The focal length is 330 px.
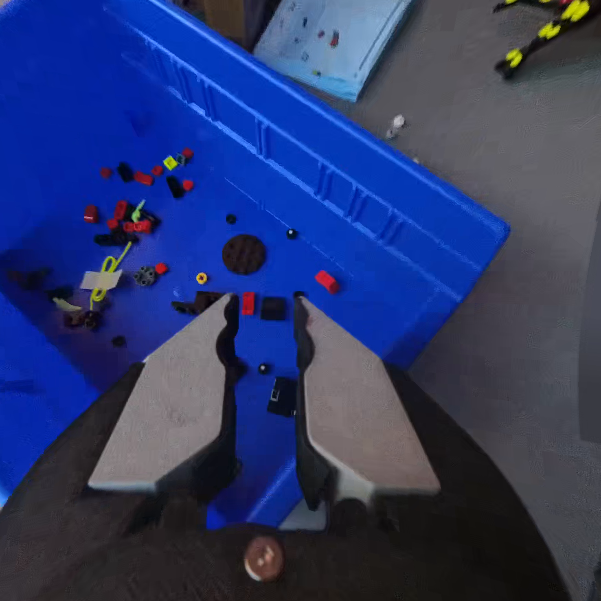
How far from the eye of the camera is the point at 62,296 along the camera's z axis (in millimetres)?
227

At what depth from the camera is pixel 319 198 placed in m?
0.208

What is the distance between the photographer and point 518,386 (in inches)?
9.05

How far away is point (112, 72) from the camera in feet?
0.779

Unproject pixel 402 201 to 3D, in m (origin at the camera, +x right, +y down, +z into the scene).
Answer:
(0.048, -0.046, 0.170)

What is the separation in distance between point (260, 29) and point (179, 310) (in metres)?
0.267

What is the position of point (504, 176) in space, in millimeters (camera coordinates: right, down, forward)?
(154, -93, 281)

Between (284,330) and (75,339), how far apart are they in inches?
6.00

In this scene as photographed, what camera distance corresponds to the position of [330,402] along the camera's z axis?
0.265 feet

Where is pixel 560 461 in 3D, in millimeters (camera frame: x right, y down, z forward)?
(161, 104, 216)

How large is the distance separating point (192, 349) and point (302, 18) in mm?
337

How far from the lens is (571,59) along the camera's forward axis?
1.046ft

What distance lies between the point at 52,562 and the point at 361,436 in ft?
0.199

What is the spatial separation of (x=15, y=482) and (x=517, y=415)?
276mm

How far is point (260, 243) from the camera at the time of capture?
24.7 centimetres

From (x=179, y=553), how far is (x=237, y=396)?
17.4 centimetres

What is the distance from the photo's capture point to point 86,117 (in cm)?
23.9

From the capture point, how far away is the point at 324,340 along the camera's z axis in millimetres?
104
